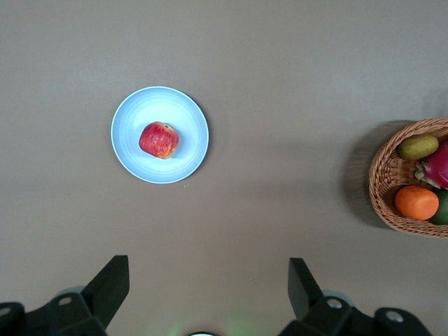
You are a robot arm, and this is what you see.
Someone named the side of the apple that the yellow-green fruit at [417, 146] is on and got it right. Which side did they name, right or left?
[a] right
[b] left
-> [a] right
If the apple and the yellow-green fruit at [417, 146] were accidentally swapped, on which side of the apple would the yellow-green fruit at [417, 146] then be, left or right?
[a] left
[b] right
-> [a] left
Scanned at equal distance, which of the blue plate at [151, 104] or the apple would fill more pixels of a time-of-flight sensor's image?
[a] the blue plate
[b] the apple
-> [a] the blue plate
Pulling the blue plate at [151, 104] toward the side edge of the photo it's closest to: left or right?
[a] right
[b] left
-> [b] left
